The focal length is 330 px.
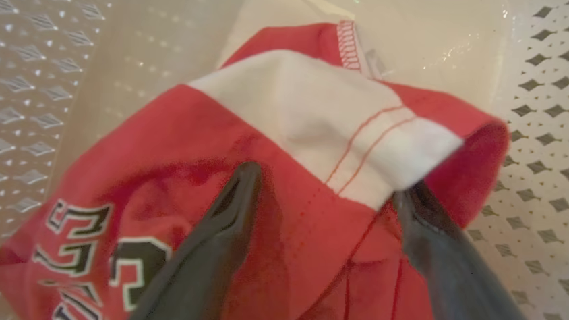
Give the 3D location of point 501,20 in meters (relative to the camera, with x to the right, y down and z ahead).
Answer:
(0.110, -0.071, 0.147)

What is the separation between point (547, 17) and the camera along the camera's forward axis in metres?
0.127

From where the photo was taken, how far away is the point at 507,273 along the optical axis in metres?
0.125

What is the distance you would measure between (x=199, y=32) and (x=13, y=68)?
0.248 feet

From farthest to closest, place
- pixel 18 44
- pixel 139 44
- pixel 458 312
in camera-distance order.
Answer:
pixel 139 44 > pixel 18 44 > pixel 458 312

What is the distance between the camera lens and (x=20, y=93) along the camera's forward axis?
0.125m

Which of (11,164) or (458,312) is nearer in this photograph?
(458,312)

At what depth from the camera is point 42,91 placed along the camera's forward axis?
0.131m

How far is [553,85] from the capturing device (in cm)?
12.4

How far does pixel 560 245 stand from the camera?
0.349 feet

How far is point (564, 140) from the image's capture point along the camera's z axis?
11.4 cm

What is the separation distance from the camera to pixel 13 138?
0.426ft

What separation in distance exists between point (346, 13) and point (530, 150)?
11.0 cm

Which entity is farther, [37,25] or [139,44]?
[139,44]

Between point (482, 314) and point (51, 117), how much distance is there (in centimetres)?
15.7

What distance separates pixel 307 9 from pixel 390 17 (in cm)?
4.4

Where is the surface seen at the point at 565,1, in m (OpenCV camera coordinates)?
(0.119, -0.068, 0.117)

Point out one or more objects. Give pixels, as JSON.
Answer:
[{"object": "clothing", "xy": [325, 104]}]
